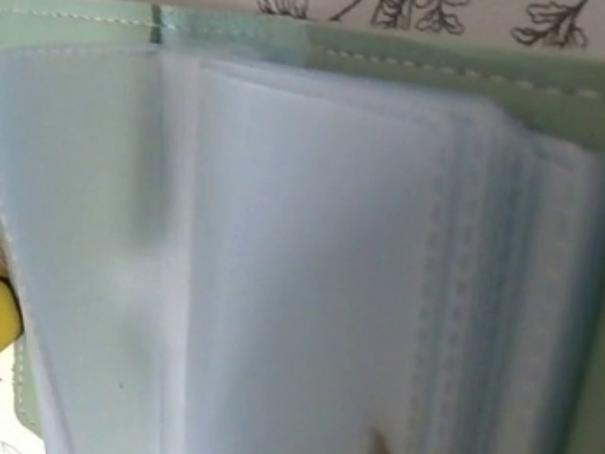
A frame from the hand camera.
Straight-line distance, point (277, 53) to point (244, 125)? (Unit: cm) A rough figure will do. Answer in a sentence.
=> I get 1 centimetre.
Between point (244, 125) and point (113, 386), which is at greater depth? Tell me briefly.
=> Looks like point (113, 386).
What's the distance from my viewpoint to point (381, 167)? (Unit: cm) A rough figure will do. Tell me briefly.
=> 8 centimetres, roughly.
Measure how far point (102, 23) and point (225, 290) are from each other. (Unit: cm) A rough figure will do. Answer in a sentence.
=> It comes to 5 centimetres.
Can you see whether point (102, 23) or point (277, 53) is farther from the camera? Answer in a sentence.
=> I think point (102, 23).
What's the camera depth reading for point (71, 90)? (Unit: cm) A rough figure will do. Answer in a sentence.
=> The depth is 12 centimetres.
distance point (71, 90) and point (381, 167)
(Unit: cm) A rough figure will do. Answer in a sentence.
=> I'd say 6 centimetres.
